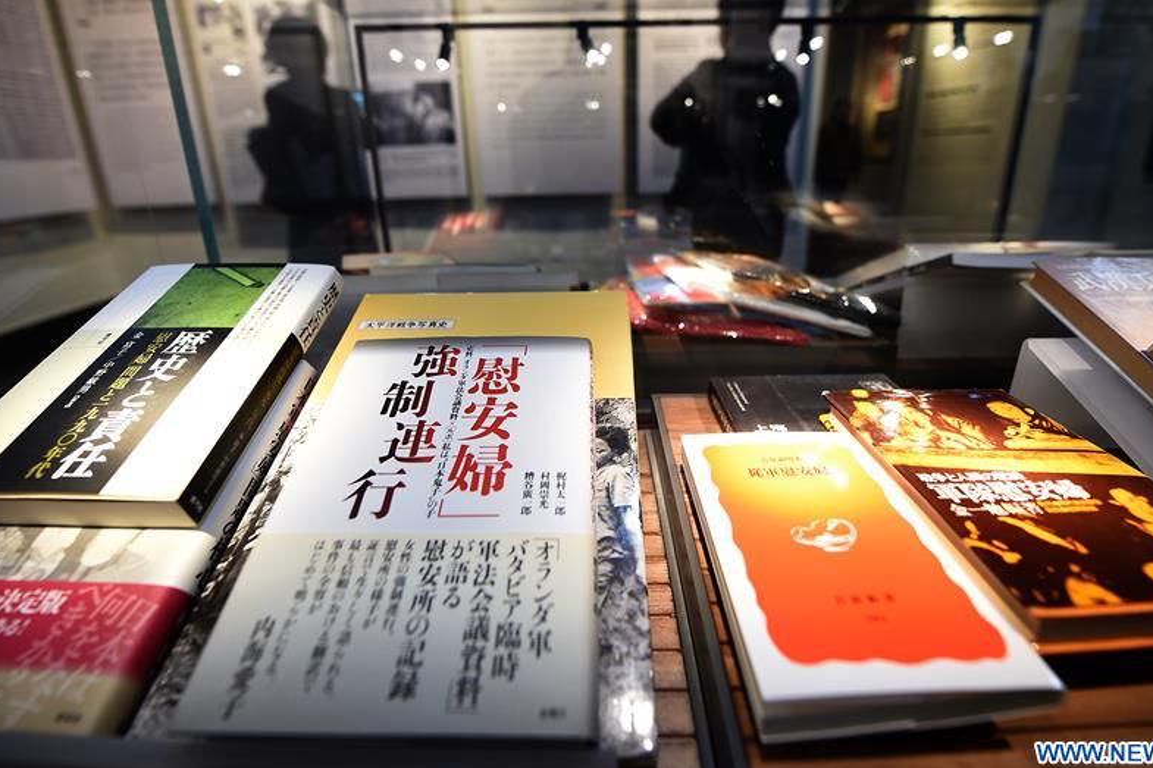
What's the book with orange spiral design at (848, 595)'s width? A rough figure will do. Reply in plain English.
Answer: Around 9 cm across.
In the real world, how wide is the book with photo cover at (601, 536)? A rough figure will do. Reply in plain English.
Answer: Somewhere near 19 cm.
From this vantage point, how far off is the book with orange spiral design at (848, 595)? A rough figure will do. Reply in plain English.
Answer: It's about 23 cm away.
